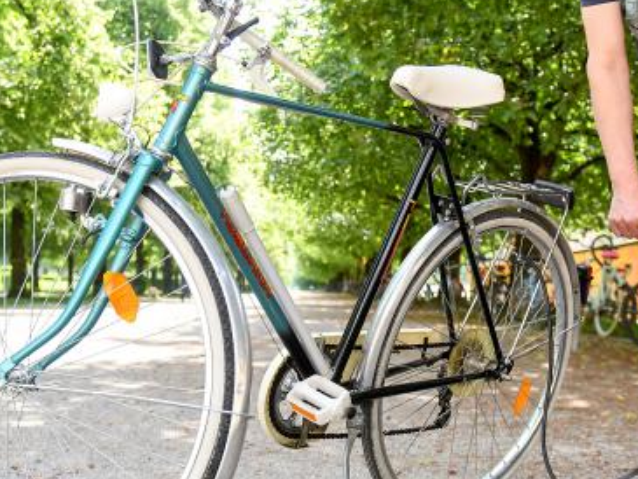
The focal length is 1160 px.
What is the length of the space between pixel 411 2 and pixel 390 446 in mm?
8899

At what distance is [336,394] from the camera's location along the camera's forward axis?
3.15 metres

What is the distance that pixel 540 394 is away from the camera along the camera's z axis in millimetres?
4161

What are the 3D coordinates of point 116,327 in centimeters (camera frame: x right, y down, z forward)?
(-53, 23, 303)

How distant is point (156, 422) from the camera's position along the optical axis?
5761mm

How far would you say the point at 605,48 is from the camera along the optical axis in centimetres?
325

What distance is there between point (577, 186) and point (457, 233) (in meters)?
19.4

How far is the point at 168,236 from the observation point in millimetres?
2716

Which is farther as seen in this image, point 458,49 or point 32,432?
point 458,49

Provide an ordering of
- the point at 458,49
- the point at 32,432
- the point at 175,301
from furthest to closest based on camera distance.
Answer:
the point at 458,49
the point at 32,432
the point at 175,301

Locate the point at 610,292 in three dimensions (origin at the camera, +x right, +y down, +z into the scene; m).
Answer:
(3.81, 0.70, 15.14)

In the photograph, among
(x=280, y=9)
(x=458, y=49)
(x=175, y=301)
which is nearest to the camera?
(x=175, y=301)

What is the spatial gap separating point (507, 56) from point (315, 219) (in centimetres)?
2132

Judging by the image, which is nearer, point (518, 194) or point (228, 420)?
point (228, 420)

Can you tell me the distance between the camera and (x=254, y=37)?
302cm

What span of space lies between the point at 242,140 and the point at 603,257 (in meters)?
19.3

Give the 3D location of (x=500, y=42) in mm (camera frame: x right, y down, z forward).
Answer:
(2347, -2538, 14950)

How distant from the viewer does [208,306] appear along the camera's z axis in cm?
265

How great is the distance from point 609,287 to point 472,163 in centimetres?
593

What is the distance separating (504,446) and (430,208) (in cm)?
97

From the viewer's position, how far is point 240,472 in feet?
14.9

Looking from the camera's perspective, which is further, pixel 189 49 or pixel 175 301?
pixel 189 49

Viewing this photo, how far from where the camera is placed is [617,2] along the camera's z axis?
10.7 feet
